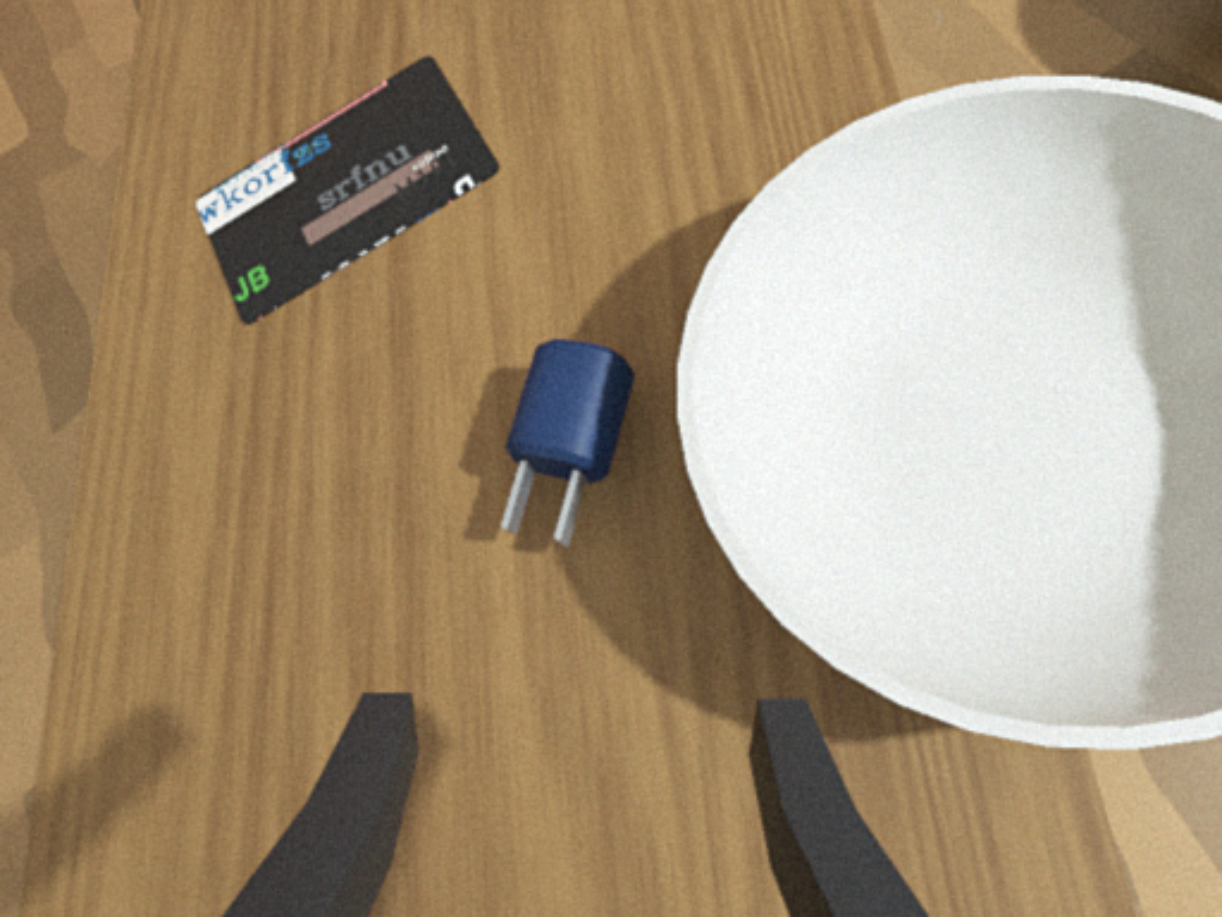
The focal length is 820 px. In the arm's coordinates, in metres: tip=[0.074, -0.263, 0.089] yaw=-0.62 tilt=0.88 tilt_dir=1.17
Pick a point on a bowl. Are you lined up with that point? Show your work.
Bowl: at (982, 407)
Going straight down, the gripper lands at: (681, 732)
Error right in the image ≈ 0.066 m
Error up in the image ≈ 0.067 m
Image right, in the arm's axes = (cos(yaw), sin(yaw)) = (cos(-0.62), sin(-0.62)) = (0.814, -0.581)
Image up, in the arm's axes = (-sin(yaw), cos(yaw)) = (0.581, 0.814)
Move = error right × image right + error up × image up = 0.066 × (0.814, -0.581) + 0.067 × (0.581, 0.814) = (0.093, 0.016) m
Goal = tip + move = (0.074, -0.263) + (0.093, 0.016) = (0.167, -0.247) m
Length of the move = √(0.093² + 0.016²) = 0.094 m
Lined up (within 0.02 m)? 0.094 ≥ 0.02, so no
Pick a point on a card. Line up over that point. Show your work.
Card: at (344, 187)
Going straight down, the gripper lands at: (681, 732)
Error right in the image ≈ -0.097 m
Error up in the image ≈ 0.152 m
Image right, in the arm's axes = (cos(yaw), sin(yaw)) = (cos(-0.62), sin(-0.62)) = (0.814, -0.581)
Image up, in the arm's axes = (-sin(yaw), cos(yaw)) = (0.581, 0.814)
Move = error right × image right + error up × image up = -0.097 × (0.814, -0.581) + 0.152 × (0.581, 0.814) = (0.009, 0.180) m
Goal = tip + move = (0.074, -0.263) + (0.009, 0.180) = (0.083, -0.083) m
Length of the move = √(0.009² + 0.180²) = 0.180 m
Lined up already (within 0.02 m)? 0.180 ≥ 0.02, so no
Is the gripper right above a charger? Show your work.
Charger: at (566, 423)
Going straight down, the gripper lands at: (681, 732)
Error right in the image ≈ -0.021 m
Error up in the image ≈ 0.064 m
Image right, in the arm's axes = (cos(yaw), sin(yaw)) = (cos(-0.62), sin(-0.62)) = (0.814, -0.581)
Image up, in the arm's axes = (-sin(yaw), cos(yaw)) = (0.581, 0.814)
Move = error right × image right + error up × image up = -0.021 × (0.814, -0.581) + 0.064 × (0.581, 0.814) = (0.020, 0.064) m
Goal = tip + move = (0.074, -0.263) + (0.020, 0.064) = (0.094, -0.199) m
Length of the move = √(0.020² + 0.064²) = 0.067 m
Lined up (within 0.02 m)? 0.067 ≥ 0.02, so no
